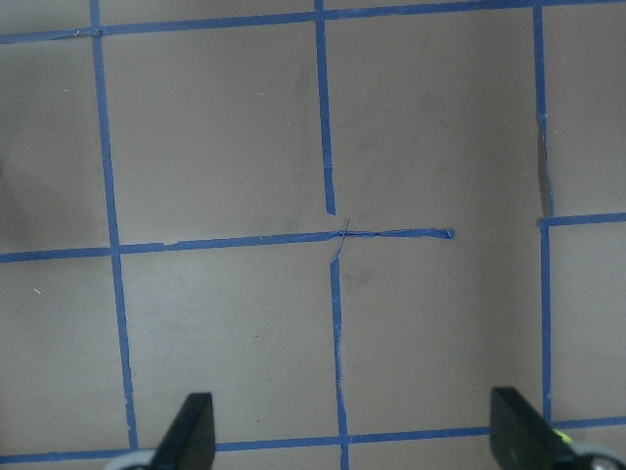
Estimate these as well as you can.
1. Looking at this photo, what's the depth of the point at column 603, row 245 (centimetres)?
About 51.3 centimeters
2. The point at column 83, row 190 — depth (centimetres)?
About 50.4 centimeters
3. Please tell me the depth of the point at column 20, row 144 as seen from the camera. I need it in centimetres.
About 49.9 centimeters
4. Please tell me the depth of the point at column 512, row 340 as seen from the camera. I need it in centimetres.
About 52.2 centimeters
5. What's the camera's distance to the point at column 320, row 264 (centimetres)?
About 51.3 centimeters
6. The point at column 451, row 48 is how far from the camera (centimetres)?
About 49.3 centimeters
